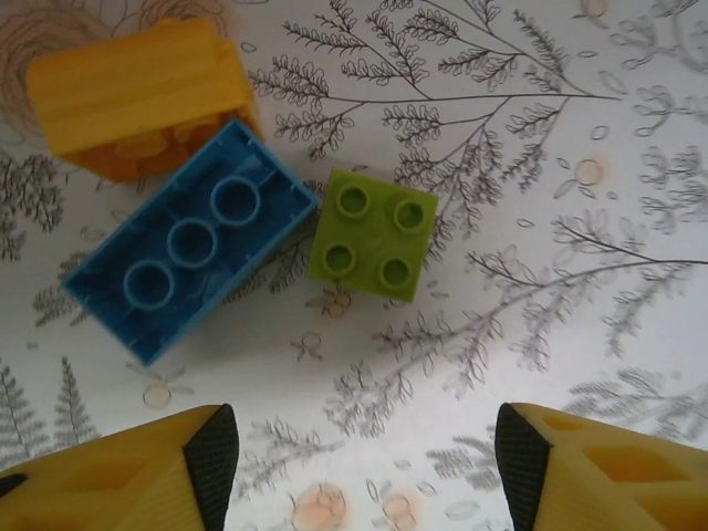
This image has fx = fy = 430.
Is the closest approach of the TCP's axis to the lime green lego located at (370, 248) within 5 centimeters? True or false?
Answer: True
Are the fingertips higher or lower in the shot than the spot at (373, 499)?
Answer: Higher
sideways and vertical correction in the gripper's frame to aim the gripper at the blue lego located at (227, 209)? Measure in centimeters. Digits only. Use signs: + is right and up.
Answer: -3.7, 3.5
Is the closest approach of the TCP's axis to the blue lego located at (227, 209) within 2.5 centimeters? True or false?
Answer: False
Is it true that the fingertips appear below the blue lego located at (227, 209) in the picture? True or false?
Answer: True
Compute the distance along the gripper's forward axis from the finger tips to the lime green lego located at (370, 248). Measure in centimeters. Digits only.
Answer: 4.1
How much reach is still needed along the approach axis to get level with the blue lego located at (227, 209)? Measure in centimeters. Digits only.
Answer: 4.2
